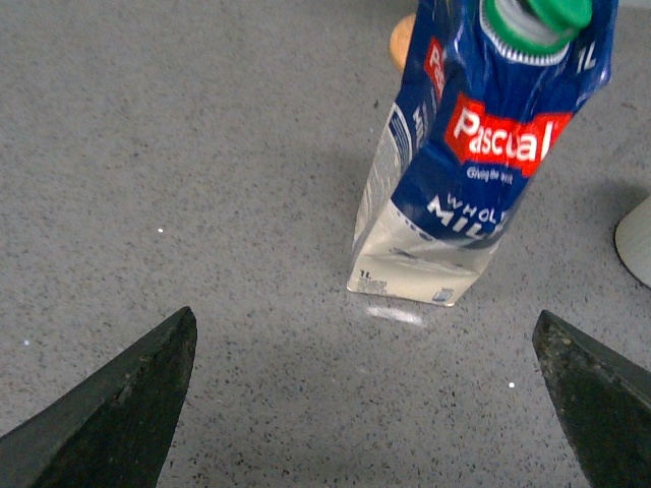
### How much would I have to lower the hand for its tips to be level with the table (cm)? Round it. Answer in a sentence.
The tips are 16 cm up.

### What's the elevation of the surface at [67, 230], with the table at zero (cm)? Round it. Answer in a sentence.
Its height is 0 cm.

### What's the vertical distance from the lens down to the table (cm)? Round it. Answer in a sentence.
It's 25 cm up.

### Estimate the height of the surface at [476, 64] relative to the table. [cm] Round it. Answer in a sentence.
It's 18 cm up.

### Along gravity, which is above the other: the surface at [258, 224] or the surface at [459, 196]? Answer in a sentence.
It's the surface at [459, 196].

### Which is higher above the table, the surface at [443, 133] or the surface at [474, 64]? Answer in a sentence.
It's the surface at [474, 64].

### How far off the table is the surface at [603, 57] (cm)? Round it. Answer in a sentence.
It's 18 cm up.

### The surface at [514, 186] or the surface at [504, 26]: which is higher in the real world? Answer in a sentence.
The surface at [504, 26] is higher.

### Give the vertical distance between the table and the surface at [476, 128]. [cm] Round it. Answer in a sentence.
Its height is 16 cm.

